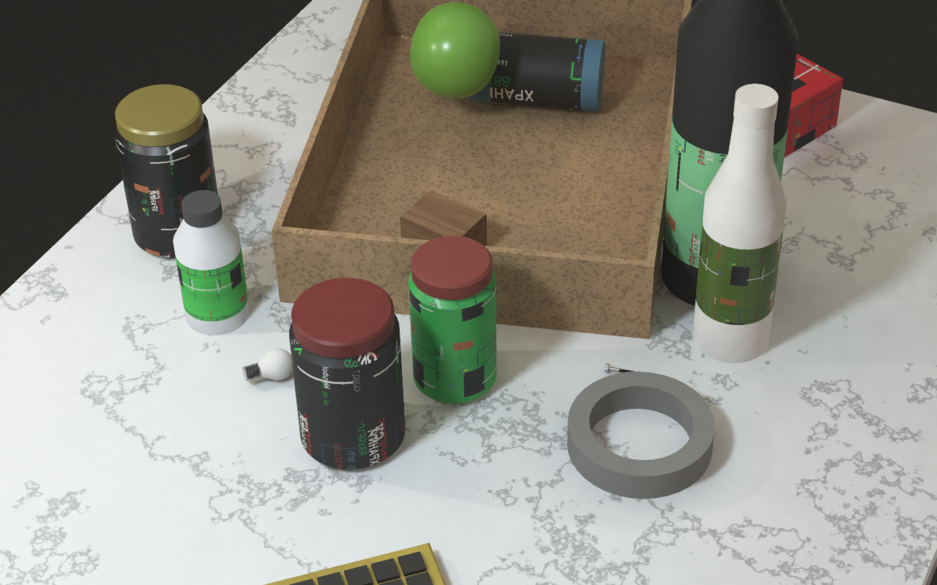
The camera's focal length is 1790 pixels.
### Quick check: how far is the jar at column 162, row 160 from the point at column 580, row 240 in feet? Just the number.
1

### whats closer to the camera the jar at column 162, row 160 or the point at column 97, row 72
jar at column 162, row 160

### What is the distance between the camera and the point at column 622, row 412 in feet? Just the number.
4

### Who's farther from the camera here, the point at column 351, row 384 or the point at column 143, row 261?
point at column 143, row 261

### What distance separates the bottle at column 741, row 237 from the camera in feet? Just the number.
4

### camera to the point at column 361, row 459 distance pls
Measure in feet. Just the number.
4

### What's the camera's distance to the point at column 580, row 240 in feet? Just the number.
5

